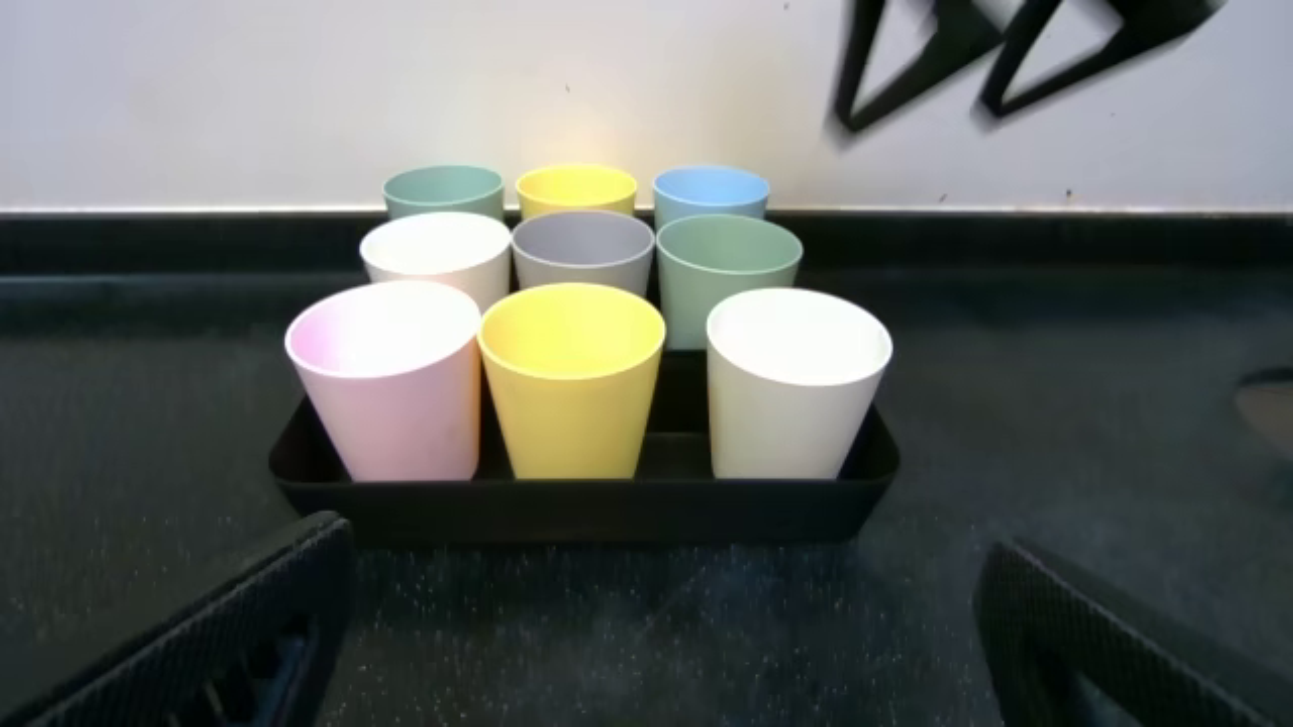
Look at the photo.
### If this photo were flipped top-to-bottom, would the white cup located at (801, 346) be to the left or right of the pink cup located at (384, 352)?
right

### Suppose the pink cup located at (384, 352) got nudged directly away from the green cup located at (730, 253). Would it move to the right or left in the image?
left

